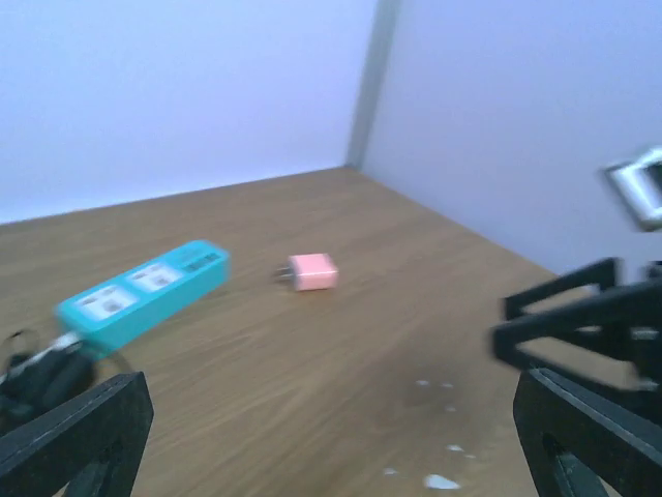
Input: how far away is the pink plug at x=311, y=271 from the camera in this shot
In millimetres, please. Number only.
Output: 439
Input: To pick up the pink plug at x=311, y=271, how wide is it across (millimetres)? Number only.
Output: 40
